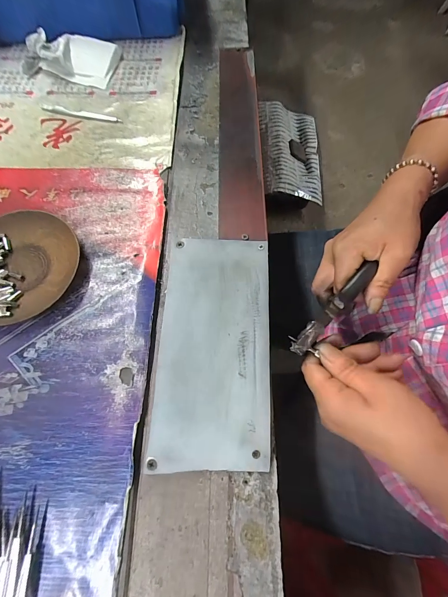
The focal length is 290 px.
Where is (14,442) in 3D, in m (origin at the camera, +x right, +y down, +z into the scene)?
(-0.164, 0.113, 0.225)

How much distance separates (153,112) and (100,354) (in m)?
0.30

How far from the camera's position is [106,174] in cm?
32.2

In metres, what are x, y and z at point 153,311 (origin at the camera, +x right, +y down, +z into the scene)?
(-0.064, 0.012, 0.260)

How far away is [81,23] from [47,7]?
0.04 metres

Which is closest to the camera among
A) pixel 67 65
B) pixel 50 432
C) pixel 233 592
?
pixel 233 592

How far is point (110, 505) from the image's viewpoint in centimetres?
20.8

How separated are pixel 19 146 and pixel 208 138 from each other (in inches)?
8.82

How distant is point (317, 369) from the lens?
0.25 m

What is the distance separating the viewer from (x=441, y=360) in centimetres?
22.7

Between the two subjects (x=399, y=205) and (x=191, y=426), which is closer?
(x=191, y=426)

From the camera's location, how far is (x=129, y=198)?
12.28 inches

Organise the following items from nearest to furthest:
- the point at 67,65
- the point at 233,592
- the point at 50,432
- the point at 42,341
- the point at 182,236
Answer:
the point at 233,592 < the point at 50,432 < the point at 42,341 < the point at 182,236 < the point at 67,65

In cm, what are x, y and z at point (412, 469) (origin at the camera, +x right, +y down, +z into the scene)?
(12.6, 11.4, 19.2)

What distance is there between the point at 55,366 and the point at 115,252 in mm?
118

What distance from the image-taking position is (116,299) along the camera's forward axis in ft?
0.88

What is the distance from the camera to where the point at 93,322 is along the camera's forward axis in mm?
260

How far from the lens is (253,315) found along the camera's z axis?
0.839ft

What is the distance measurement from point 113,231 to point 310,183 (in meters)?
0.94

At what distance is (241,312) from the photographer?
0.26m

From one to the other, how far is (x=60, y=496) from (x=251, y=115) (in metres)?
0.42

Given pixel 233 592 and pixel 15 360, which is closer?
pixel 233 592

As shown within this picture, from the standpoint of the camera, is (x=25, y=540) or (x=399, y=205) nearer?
(x=25, y=540)
